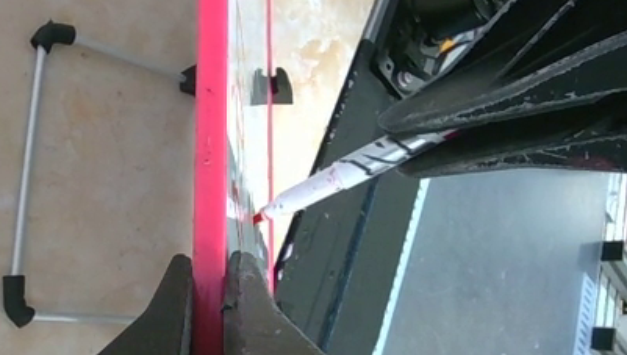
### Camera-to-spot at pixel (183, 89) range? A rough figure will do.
About 41 centimetres from the camera.

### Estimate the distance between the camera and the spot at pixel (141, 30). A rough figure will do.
39 centimetres or so.

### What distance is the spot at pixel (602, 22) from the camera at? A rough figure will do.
The spot at pixel (602, 22) sits about 22 centimetres away.

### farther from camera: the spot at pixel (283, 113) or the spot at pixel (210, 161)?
Farther: the spot at pixel (283, 113)

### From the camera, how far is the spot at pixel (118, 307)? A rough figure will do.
The spot at pixel (118, 307) sits about 36 centimetres away.

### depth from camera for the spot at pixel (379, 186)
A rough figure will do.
Maybe 56 centimetres.

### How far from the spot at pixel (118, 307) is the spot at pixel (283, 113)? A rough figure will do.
That's roughly 20 centimetres.

